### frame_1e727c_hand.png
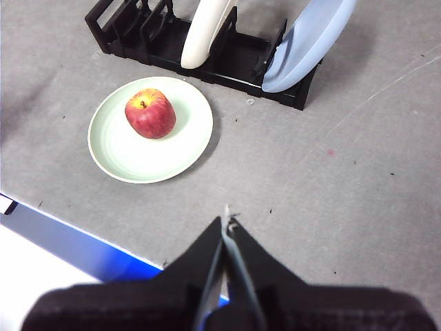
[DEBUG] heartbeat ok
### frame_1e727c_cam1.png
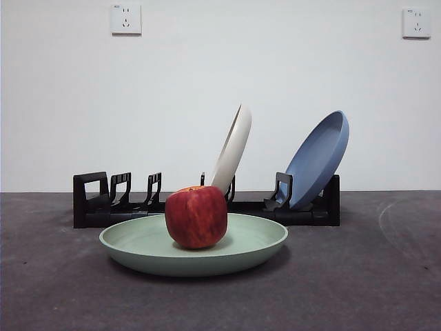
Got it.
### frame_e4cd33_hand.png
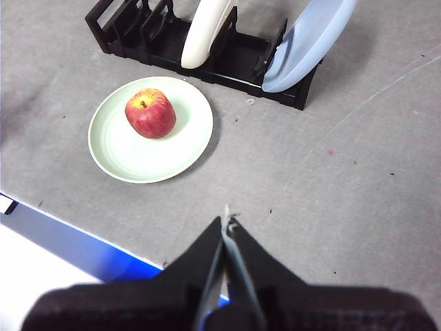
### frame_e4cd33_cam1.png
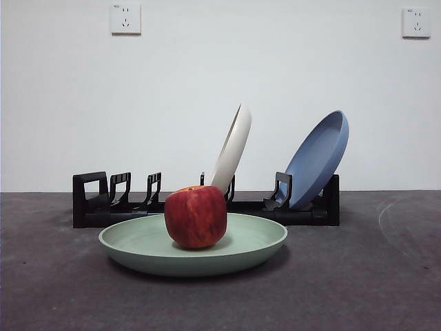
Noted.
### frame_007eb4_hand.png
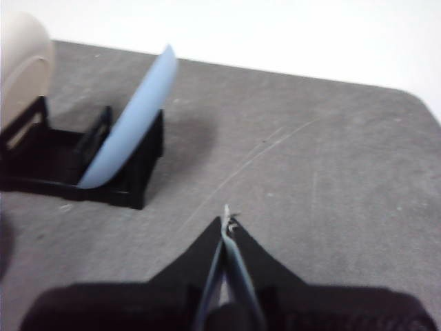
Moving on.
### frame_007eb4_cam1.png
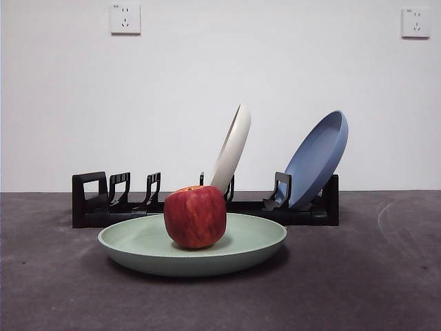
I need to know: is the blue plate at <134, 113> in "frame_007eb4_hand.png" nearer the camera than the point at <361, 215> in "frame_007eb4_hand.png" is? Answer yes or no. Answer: yes
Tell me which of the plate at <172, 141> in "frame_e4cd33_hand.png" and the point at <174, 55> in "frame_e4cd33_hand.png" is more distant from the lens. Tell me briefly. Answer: That's the point at <174, 55> in "frame_e4cd33_hand.png".
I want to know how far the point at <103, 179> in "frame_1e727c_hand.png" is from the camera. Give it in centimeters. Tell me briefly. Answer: 48.5 centimetres or so.
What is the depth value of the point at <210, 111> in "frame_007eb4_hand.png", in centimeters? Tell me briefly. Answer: Around 58.8 centimetres.
